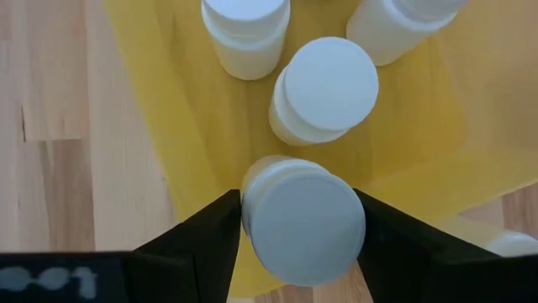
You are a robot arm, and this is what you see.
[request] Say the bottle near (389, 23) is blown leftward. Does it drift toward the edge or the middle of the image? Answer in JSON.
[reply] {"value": "the middle"}
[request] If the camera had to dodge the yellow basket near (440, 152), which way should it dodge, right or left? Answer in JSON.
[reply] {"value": "left"}
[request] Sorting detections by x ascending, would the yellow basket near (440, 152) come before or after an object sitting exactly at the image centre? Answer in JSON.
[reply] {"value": "after"}
